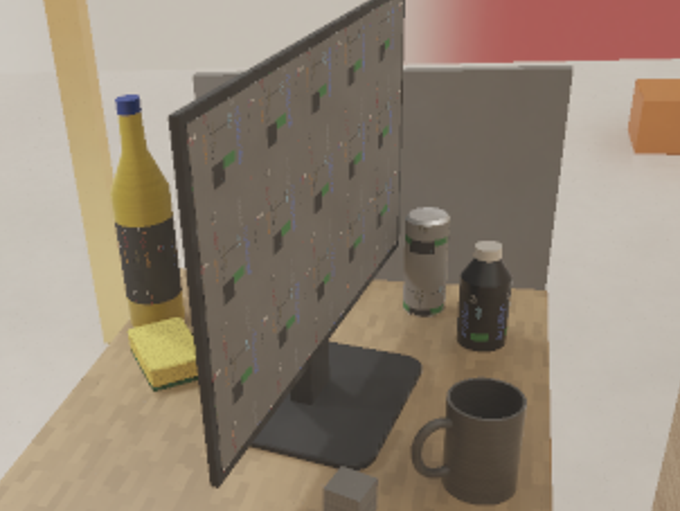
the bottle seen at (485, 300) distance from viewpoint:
101.1 cm
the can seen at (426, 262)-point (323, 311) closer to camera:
Point (323, 311)
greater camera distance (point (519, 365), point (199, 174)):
Point (519, 365)
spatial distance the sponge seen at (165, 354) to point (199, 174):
44.0 cm
